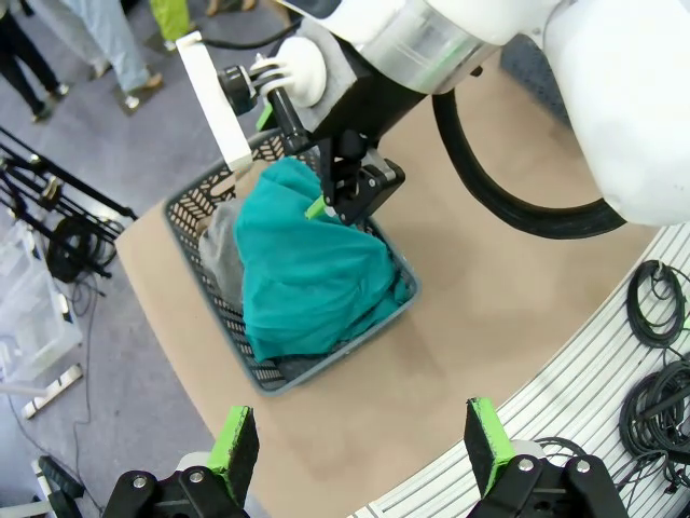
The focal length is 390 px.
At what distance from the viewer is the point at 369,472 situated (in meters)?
0.487

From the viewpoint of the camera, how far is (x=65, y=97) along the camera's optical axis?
2.028m

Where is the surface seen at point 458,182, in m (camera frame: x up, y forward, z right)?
(0.122, 0.599, 0.184)

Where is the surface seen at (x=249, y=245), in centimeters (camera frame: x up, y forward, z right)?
(1.5, 39.7, -9.7)

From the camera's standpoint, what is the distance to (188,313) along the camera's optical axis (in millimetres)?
580

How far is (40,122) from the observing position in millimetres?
2000

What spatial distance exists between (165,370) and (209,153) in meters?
0.993

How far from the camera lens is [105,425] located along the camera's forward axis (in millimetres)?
1380

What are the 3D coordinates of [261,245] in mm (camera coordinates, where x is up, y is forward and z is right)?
(14, 397, -84)

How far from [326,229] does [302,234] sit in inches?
1.00

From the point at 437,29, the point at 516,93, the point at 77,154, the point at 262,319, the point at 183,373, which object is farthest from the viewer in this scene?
the point at 77,154

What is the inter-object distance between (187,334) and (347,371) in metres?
0.255

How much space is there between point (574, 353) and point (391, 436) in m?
0.393

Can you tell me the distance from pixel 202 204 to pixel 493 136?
1.603 ft

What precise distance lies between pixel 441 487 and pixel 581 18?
679mm

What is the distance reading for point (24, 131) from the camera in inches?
78.98

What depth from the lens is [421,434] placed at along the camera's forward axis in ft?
1.628

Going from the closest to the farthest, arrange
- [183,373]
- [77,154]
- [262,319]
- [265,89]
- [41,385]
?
[265,89]
[262,319]
[183,373]
[41,385]
[77,154]

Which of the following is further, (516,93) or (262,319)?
(516,93)

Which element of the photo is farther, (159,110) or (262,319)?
(159,110)

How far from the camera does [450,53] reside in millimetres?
166

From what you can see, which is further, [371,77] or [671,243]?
[671,243]

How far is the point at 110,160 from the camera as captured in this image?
1794 mm
